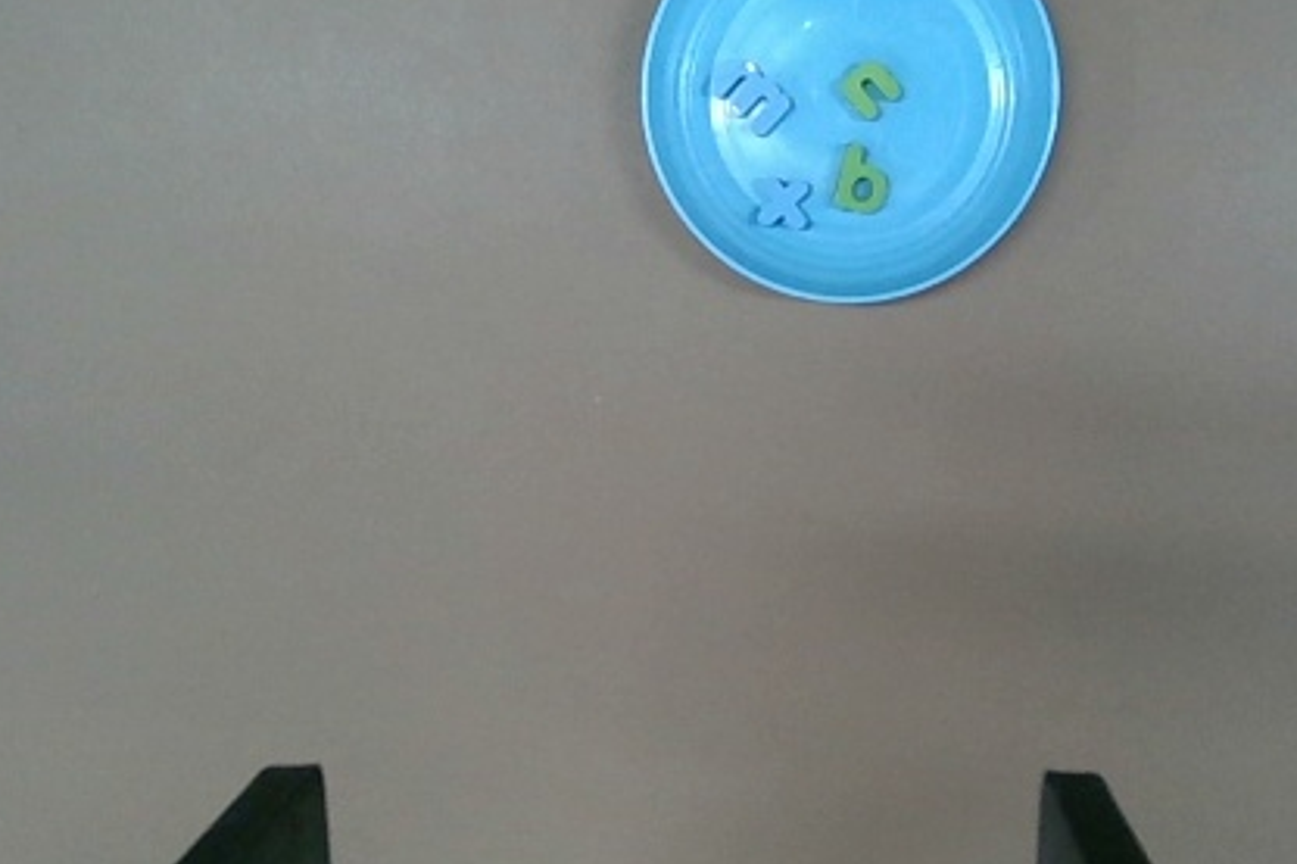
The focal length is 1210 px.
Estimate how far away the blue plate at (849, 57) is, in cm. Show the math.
True size ≈ 20.0 cm
Edges: (643, 90), (1058, 90)
Apparent size = 1058 - 643 = 415 px
Depth = focal length · true size / apparent size = 1210 · 20.0 / 415 = 58.3 cm
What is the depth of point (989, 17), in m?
0.584
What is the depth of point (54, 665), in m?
0.648
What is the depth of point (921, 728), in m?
0.644
